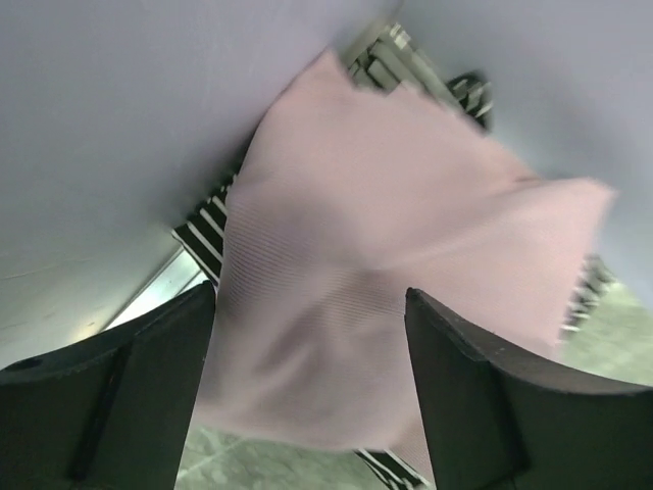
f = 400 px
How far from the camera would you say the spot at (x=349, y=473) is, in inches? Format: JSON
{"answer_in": 10}
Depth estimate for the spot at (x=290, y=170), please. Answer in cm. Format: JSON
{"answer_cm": 16}
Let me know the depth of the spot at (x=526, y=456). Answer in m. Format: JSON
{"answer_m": 0.06}
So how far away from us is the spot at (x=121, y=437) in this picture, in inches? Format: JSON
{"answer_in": 3}
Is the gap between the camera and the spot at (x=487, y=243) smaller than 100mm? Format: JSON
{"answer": false}
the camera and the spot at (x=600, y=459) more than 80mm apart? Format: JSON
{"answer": false}
